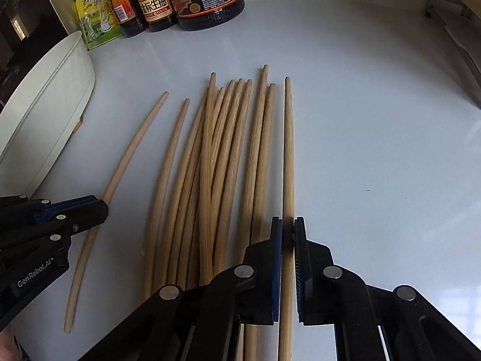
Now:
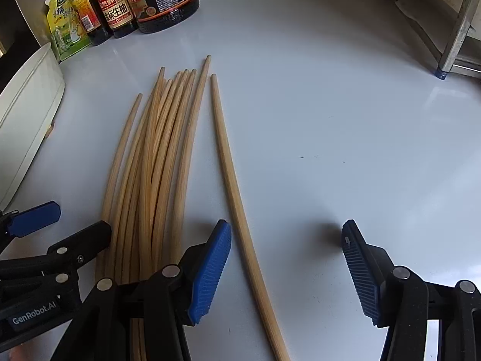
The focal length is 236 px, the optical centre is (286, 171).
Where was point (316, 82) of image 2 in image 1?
[378, 110]
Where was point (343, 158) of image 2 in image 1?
[406, 193]
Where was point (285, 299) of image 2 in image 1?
hidden
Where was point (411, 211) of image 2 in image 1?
[458, 247]
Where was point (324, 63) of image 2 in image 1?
[384, 88]
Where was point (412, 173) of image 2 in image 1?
[461, 211]
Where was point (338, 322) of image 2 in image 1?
hidden
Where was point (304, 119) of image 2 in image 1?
[369, 150]
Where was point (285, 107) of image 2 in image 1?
[351, 135]
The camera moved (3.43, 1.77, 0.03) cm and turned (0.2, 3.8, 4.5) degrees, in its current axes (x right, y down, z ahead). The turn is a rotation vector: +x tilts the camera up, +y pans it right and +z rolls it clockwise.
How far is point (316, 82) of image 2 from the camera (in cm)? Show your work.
In image 1: (378, 110)
Lens distortion: too large to triangulate
Depth ~ 18.0 cm
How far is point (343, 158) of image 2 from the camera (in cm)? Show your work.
In image 1: (406, 193)
Lens distortion: too large to triangulate
Depth ~ 14.6 cm
